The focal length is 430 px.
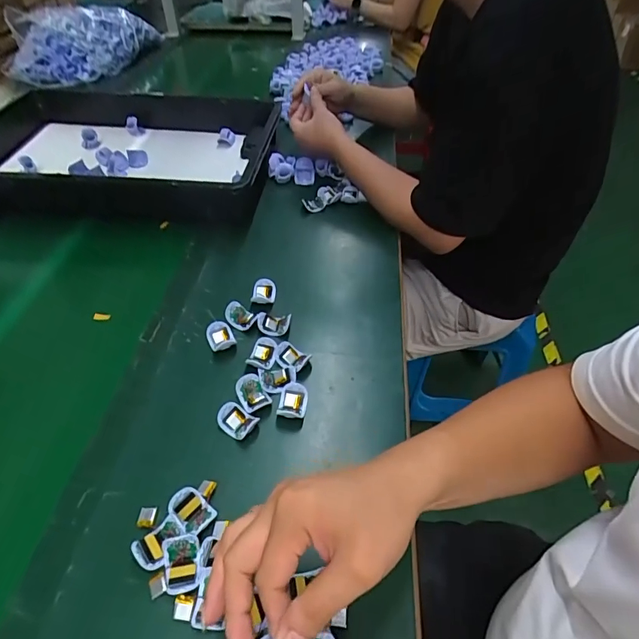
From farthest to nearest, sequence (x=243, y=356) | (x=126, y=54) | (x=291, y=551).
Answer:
1. (x=126, y=54)
2. (x=243, y=356)
3. (x=291, y=551)

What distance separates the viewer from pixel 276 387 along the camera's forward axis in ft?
1.635

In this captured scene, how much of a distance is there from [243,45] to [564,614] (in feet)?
5.473

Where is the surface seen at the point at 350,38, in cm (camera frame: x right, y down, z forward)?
(9.5, -84.9, 130.9)

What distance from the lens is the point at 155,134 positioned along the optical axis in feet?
3.046

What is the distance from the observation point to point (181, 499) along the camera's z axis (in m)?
0.400

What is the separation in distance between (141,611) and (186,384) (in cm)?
22.5

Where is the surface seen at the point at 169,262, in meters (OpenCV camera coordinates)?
(-0.274, -0.104, 0.793)

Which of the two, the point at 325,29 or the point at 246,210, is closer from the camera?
the point at 246,210

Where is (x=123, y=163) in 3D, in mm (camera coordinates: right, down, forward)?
(-373, -297, 823)

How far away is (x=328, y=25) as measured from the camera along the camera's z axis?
136.7 centimetres

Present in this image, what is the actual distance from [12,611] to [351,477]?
302 millimetres

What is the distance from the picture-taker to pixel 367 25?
1.351 m

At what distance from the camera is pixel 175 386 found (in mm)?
504

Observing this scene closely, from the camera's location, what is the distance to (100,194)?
69.5cm

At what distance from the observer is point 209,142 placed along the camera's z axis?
0.915 meters

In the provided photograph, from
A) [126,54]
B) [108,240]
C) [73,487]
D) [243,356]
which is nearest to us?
[73,487]

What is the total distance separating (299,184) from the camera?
834 mm

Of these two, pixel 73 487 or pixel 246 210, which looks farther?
pixel 246 210

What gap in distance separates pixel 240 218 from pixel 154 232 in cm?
17.5

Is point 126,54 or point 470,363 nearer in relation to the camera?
point 126,54

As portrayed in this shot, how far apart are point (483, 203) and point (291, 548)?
0.748 meters

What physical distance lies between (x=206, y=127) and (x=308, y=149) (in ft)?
0.851
